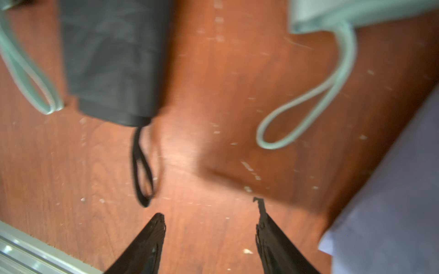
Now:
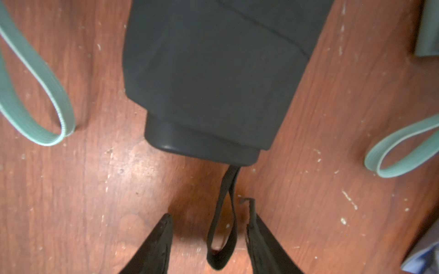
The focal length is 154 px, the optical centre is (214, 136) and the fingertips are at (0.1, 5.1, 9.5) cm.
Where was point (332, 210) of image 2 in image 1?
[235, 178]
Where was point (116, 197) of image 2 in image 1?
[89, 150]
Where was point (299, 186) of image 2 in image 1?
[201, 153]
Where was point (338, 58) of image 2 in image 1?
[217, 45]
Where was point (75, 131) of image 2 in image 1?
[65, 107]
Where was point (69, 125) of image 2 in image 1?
[57, 102]
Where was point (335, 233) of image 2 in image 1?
[241, 199]
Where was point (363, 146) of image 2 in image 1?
[256, 121]
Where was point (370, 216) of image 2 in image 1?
[274, 188]
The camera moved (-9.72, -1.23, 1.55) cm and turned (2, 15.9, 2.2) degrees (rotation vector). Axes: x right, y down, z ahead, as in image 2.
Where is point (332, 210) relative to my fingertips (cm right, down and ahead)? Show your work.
Same point in image 1: (235, 178)
Lens distortion: small
Without the rotation = (235, 178) rotated by (-2, -15.9, -2.2) degrees = (194, 184)
Shift in x = 194 − 332 = -138 px
Pixels from centre = 194 − 214 = -20 px
Depth = (focal length × move right − pixels from centre × move ahead) / shift = (154 × (-9.72) − (-20) × 1.55) / (-138) = (-1496.88 − (-31)) / (-138) = -1465.88 / (-138) = 10.6 cm
Right of the camera ≈ 8.1 cm
Down from the camera ≈ 4.9 cm
Offset = (right, down, depth) − fingertips = (8.1, 4.9, 10.6) − (0.1, 5.1, 9.5) = (8.0, -0.2, 1.1) cm
Between the fingers? no
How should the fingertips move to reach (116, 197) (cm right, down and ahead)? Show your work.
Same point in image 1: (89, 150)
Lens distortion: small
Without the rotation = (89, 150) rotated by (-2, -15.9, -2.2) degrees = (-6, 169)
Shift in x = -6 − 116 = -122 px
Pixels from centre = -6 − 214 = -220 px
Depth = (focal length × move right − pixels from centre × move ahead) / shift = (154 × (-9.72) − (-220) × 1.55) / (-122) = (-1496.88 − (-341)) / (-122) = -1155.88 / (-122) = 9.5 cm
Right of the camera ≈ -6.1 cm
Down from the camera ≈ 3.6 cm
Offset = (right, down, depth) − fingertips = (-6.1, 3.6, 9.5) − (0.1, 5.1, 9.5) = (-6.2, -1.5, 0.0) cm
Between the fingers? no
